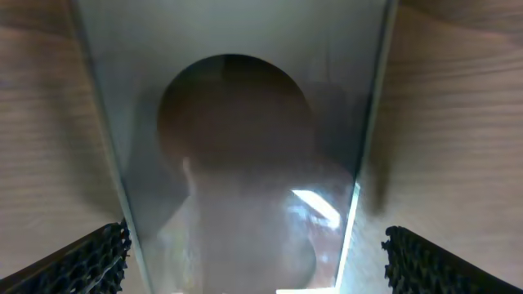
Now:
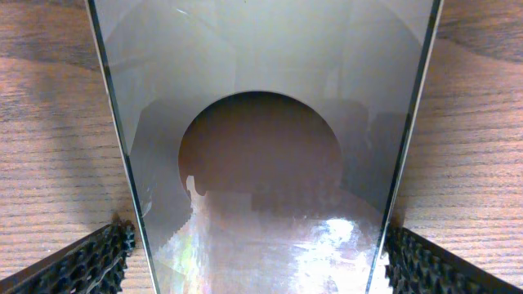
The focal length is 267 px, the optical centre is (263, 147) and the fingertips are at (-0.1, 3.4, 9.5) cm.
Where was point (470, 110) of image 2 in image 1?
[433, 77]
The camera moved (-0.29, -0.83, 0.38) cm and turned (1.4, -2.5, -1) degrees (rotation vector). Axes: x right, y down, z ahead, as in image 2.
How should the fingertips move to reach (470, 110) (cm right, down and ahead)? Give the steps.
In image 1: (433, 77)
Lens distortion: small
With the camera's turn undone = (433, 77) rotated by (-1.4, 2.5, 1) degrees = (450, 85)
Disparity in y = 85 - 110 = -25 px
Pixels from centre = 85 - 147 = -62 px
Depth = (focal length * move down - pixels from centre * move ahead) / disparity = (267 * (-0.83) - (-62) * 0.38) / (-25) = (-221.61 - (-23.56)) / (-25) = -198.05 / (-25) = 7.9 cm
Right of the camera = (x - centre x) * depth / focal length = (470 - 263) * 7.9 / 267 = 6.1 cm
Down from the camera = (y - centre y) * depth / focal length = (110 - 147) * 7.9 / 267 = -1.1 cm
Offset = (right, down, depth) - fingertips = (6.1, -1.1, 7.9) - (-0.1, 3.4, 9.5) = (6.2, -4.5, -1.6) cm
Would closing now pinch that exact spot? no
